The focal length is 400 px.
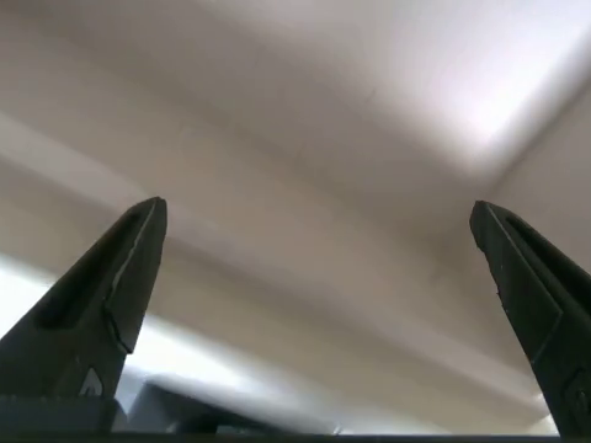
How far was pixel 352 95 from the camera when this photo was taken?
0.27m

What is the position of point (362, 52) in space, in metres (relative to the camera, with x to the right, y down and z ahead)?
(0.042, -0.106, 0.253)

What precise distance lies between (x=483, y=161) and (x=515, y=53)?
73 millimetres

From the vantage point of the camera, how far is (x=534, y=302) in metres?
0.10

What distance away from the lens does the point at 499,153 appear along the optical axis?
28.7 centimetres

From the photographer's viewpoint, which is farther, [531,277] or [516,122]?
[516,122]

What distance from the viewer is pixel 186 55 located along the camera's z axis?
24.7cm

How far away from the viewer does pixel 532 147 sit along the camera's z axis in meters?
0.27

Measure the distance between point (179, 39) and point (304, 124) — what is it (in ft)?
0.31

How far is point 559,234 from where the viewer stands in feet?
0.74

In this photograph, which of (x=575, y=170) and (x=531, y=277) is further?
(x=575, y=170)

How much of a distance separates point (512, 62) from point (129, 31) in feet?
0.79

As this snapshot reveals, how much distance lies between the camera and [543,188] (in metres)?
0.25

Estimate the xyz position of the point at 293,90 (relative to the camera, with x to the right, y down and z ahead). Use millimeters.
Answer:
(-1, -85, 262)

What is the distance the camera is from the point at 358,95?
0.27 metres

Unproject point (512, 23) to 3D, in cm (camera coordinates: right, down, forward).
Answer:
(13.4, -12.2, 24.8)

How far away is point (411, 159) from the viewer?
11.39 inches

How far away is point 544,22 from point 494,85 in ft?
0.14

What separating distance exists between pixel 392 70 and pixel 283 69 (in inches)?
2.74

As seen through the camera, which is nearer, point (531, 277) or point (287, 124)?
point (531, 277)

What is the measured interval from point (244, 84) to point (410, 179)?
13.6 centimetres
